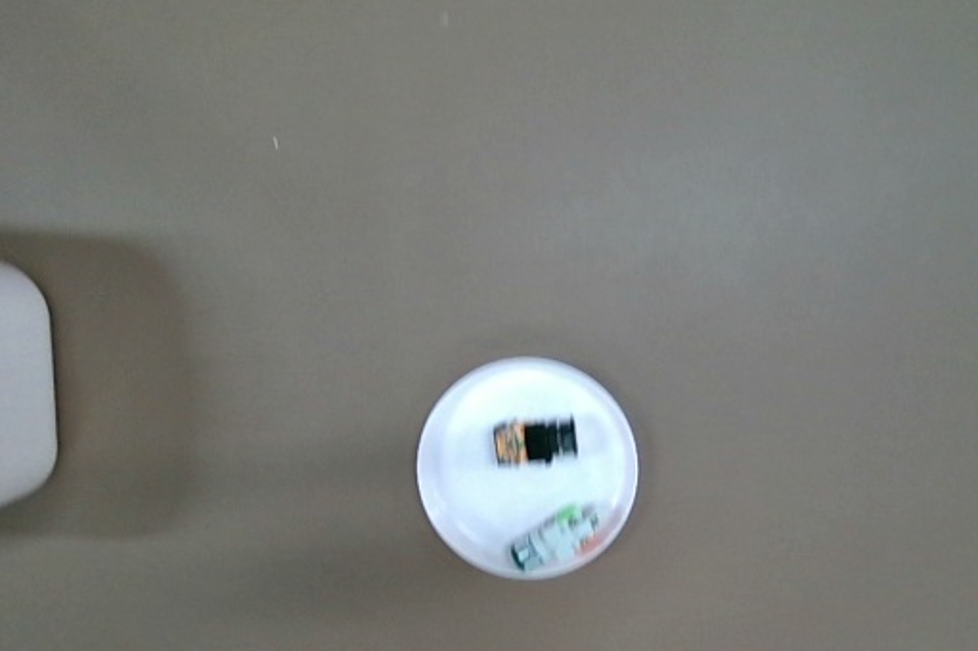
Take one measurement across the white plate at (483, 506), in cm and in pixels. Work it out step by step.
Actual span: about 18.3 cm
Edge pixels: (418, 469), (636, 469)
Span in pixels = 636 - 418 = 218 px
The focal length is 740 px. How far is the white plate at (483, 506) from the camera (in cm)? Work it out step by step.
Distance from the camera = focal length * actual span / span in pixels = 740 * 18.3 / 218 = 62.1 cm
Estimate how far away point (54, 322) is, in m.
0.620
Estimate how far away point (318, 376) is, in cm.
62.7
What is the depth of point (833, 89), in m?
0.590
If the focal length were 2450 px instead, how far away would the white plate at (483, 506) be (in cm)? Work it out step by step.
Distance from the camera = focal length * actual span / span in pixels = 2450 * 18.3 / 218 = 205.7 cm
